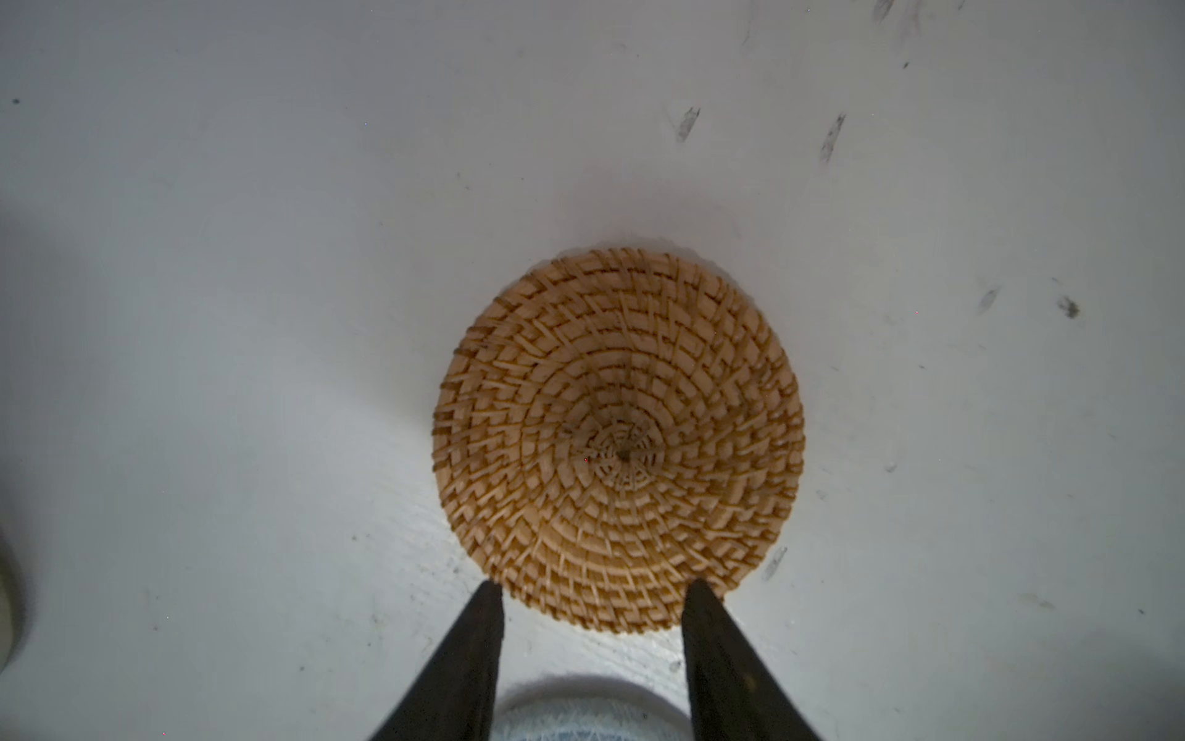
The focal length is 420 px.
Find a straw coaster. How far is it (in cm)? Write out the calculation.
Location: (619, 438)
Edges: (524, 602), (713, 274)
Apparent size = sqrt((713 - 524)^2 + (602 - 274)^2) = 379 px
Actual size ≈ 10.7 cm
Depth = focal length * actual size / apparent size = 420 * 10.7 / 379 = 11.9 cm
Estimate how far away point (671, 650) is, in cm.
13.3
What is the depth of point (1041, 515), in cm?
12.5
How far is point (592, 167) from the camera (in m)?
0.115
